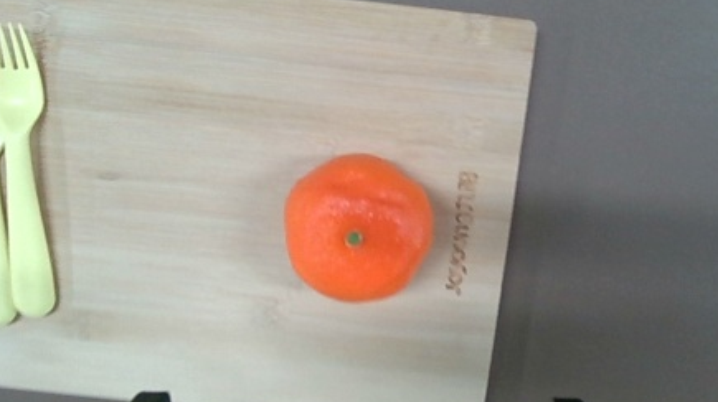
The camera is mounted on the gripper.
The orange seen at (357,213) is roughly 2.8 inches across.
